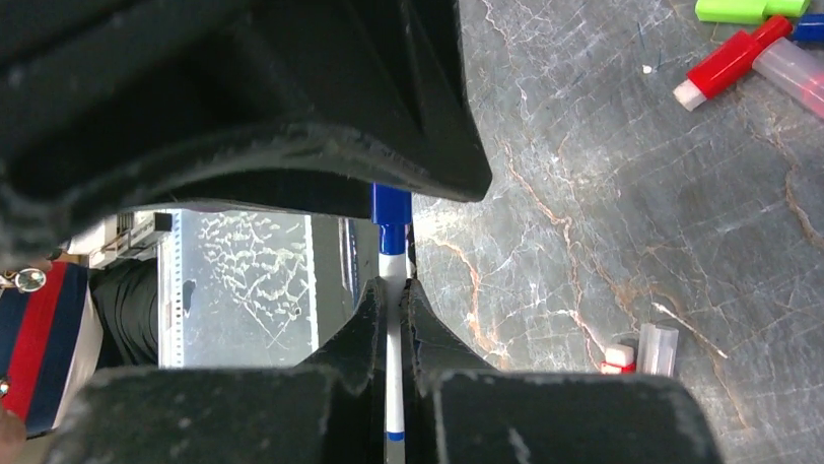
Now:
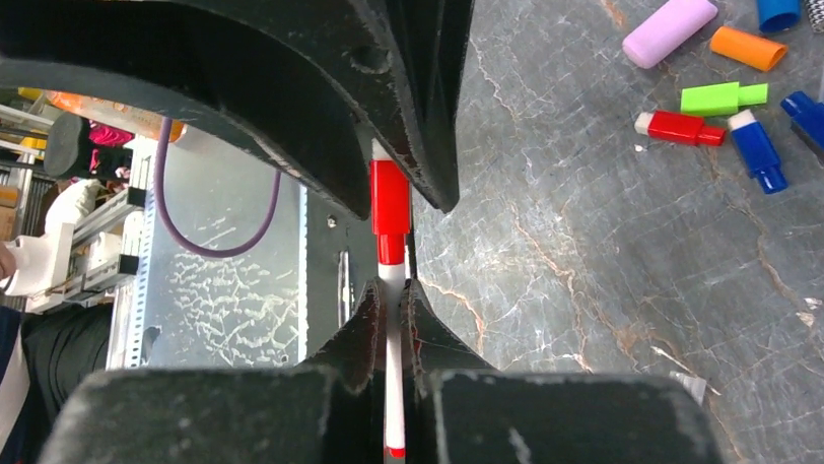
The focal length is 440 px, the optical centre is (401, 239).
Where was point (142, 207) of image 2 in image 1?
hidden
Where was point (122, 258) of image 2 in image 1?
[156, 216]
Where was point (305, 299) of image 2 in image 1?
[312, 252]
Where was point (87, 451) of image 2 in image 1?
on the gripper
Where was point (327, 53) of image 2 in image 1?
moved
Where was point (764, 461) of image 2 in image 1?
[772, 431]
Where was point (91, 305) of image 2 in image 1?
[143, 259]
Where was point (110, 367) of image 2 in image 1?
[159, 318]
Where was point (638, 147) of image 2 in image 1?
[647, 68]
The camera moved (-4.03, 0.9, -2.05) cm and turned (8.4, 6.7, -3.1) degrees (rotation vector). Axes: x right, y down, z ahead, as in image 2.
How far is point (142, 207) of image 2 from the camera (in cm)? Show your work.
Match in image 1: hidden, so can't triangulate
Depth ≈ 67.4 cm
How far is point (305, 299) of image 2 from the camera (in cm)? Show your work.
Match in image 1: (312, 252)
Lens distortion: small
Without the rotation = (312, 252) rotated by (-8.4, -6.7, 3.1) degrees = (253, 312)
Disparity in x = 253 − 305 = -52 px
Pixels from centre = 253 − 401 = -148 px
Depth = (focal length × move right − pixels from centre × move ahead) ÷ disparity = (440 × (-4.03) − (-148) × (-2.05)) ÷ (-52) = (-1773.2 − 303.4) ÷ (-52) = -2076.6 ÷ (-52) = 39.9 cm
